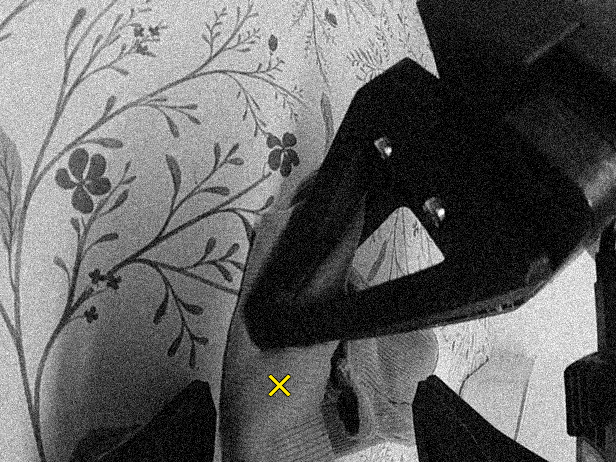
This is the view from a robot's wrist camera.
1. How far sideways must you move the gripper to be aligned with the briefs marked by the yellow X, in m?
left: 0.011 meters
